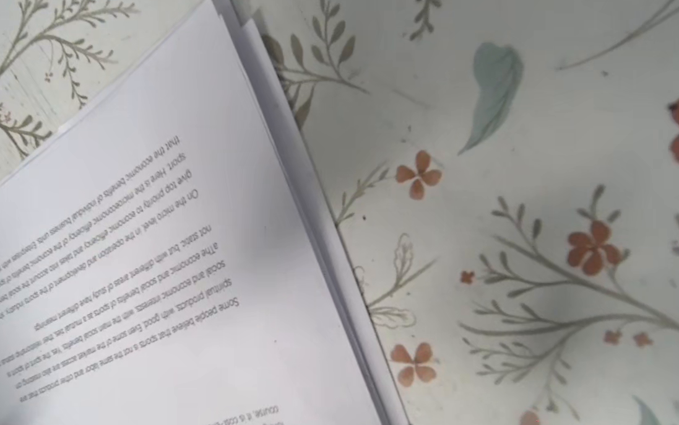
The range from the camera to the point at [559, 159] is 11.7 cm.
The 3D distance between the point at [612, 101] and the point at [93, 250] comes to 18.4 cm.
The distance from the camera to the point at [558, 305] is 11.7 cm.
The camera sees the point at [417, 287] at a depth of 12.8 cm.
